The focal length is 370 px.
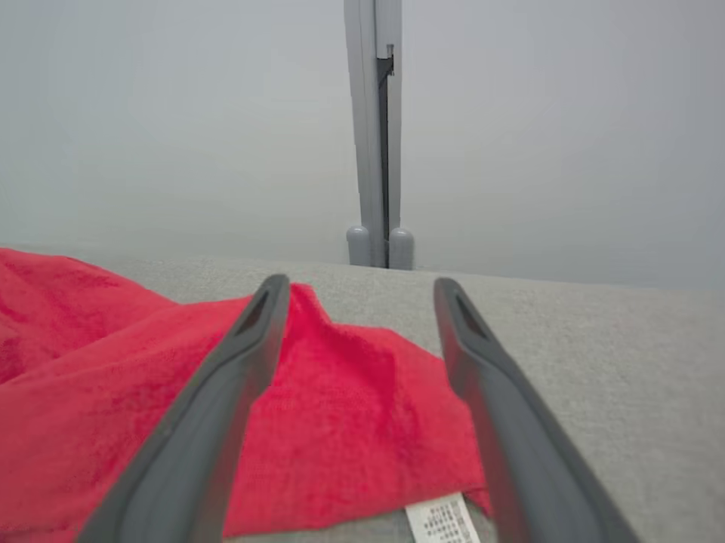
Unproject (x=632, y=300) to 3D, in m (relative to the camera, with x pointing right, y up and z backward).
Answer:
(0.221, -0.024, -0.296)

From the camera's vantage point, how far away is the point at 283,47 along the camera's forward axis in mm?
471

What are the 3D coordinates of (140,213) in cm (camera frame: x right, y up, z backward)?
(-42.5, 11.1, -70.1)

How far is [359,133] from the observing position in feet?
1.696

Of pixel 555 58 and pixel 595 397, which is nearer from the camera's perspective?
pixel 595 397

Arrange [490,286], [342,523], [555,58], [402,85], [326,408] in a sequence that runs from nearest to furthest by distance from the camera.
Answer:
[342,523] → [326,408] → [490,286] → [555,58] → [402,85]

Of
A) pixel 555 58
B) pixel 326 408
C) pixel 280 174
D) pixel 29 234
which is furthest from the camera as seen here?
pixel 29 234

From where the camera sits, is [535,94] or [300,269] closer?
[300,269]

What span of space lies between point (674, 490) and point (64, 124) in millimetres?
879

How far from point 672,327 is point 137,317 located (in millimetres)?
382

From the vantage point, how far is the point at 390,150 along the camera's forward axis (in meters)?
0.522

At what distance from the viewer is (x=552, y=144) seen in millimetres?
464

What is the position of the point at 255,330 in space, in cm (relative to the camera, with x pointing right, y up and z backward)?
(-2.5, -1.3, -8.5)

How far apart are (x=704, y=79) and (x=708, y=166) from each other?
0.107m

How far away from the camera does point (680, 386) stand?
0.730ft

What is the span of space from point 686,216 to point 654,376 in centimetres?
37.2

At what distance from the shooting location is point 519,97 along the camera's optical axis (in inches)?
17.42

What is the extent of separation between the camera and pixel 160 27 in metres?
0.490

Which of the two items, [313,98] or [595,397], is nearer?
[595,397]

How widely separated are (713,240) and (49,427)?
0.707 m

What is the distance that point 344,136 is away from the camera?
1.717ft

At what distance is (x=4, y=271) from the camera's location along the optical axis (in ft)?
0.861

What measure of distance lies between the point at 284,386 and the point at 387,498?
80mm
